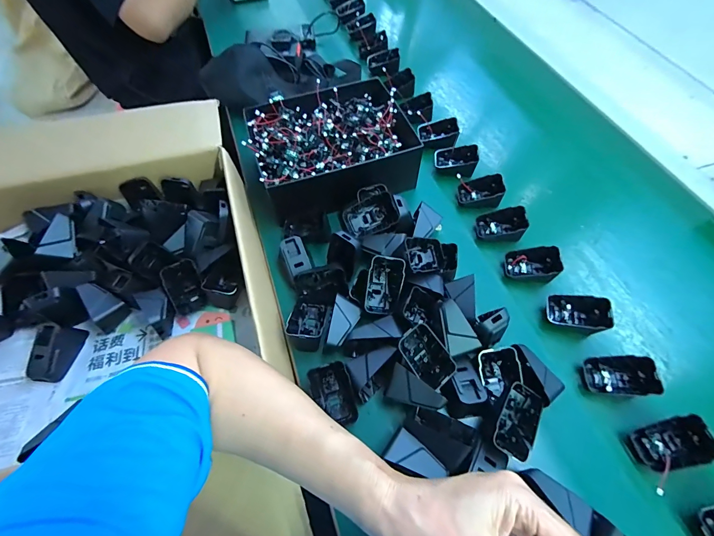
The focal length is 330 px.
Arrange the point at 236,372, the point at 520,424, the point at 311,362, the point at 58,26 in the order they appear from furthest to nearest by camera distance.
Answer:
the point at 58,26 → the point at 311,362 → the point at 520,424 → the point at 236,372

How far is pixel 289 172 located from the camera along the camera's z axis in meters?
0.481

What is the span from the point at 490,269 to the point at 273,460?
0.383 meters

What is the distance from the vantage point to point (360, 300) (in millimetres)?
420

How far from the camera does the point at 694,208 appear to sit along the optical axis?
23.06 inches

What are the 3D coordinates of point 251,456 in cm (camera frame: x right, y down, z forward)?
(-7.9, 14.0, 24.9)

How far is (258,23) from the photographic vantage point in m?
0.899

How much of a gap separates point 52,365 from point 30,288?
0.376ft

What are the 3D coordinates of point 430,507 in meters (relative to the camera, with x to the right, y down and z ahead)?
(0.043, 0.140, 0.195)

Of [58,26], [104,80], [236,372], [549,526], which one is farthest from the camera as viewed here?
[104,80]

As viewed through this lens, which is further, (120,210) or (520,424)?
(120,210)

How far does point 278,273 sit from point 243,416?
0.251 meters

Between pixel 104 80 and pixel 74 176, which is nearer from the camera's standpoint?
pixel 74 176

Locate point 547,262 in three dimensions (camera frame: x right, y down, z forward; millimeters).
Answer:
(259, -8, 453)

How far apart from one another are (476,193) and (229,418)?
1.562 ft

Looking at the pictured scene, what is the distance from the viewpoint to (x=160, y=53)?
2.742 feet

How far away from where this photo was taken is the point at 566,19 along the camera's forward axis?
3.016ft

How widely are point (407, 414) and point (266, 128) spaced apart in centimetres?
45.7

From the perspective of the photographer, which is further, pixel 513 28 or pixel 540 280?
pixel 513 28

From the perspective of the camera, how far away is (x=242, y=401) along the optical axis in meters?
0.251

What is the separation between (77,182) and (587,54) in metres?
1.116

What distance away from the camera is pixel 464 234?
0.526m

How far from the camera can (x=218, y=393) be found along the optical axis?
0.253 m
